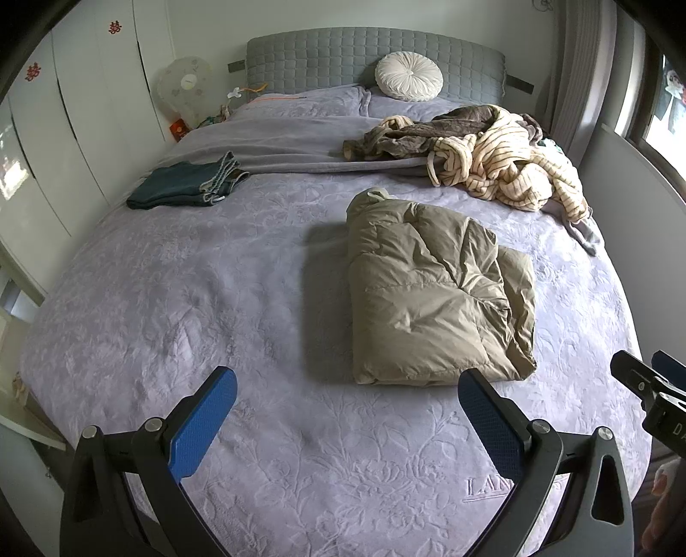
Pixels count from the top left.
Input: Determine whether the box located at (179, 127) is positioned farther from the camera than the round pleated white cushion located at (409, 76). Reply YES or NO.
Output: YES
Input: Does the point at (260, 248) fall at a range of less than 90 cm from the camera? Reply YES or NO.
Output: YES
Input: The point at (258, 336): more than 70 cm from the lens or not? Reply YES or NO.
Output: NO
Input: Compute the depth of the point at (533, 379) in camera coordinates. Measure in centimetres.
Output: In camera coordinates, the point at (533, 379) has a depth of 36.5 cm.
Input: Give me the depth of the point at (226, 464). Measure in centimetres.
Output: The camera sees the point at (226, 464) at a depth of 30.8 cm.
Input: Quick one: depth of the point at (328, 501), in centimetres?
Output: From the lens, the point at (328, 501) is about 28.2 cm away.
